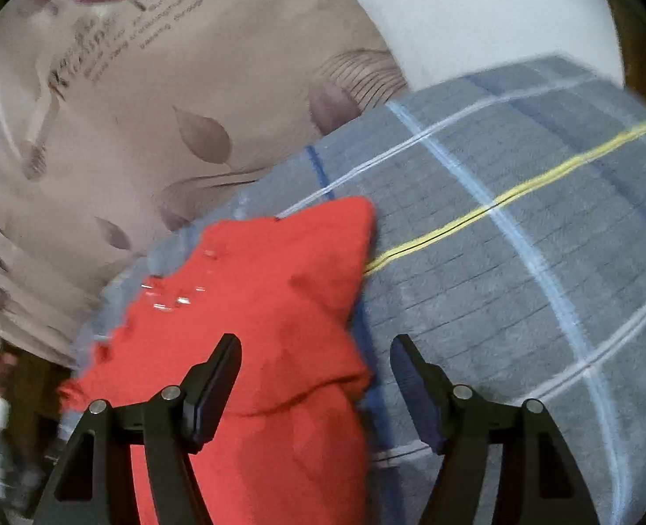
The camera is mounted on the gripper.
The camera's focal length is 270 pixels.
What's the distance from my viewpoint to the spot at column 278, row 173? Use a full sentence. The camera sees the spot at column 278, row 173 at a depth of 30.1 cm.
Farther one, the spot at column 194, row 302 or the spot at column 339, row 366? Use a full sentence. Out of the spot at column 194, row 302 and the spot at column 339, row 366, the one further from the camera is the spot at column 194, row 302.
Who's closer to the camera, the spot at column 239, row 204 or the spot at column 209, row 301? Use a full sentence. Looking at the spot at column 239, row 204 and the spot at column 209, row 301, what sits nearer the lens is the spot at column 209, row 301.
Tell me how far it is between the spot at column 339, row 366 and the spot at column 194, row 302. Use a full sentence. The spot at column 339, row 366 and the spot at column 194, row 302 are 17.4 cm apart.
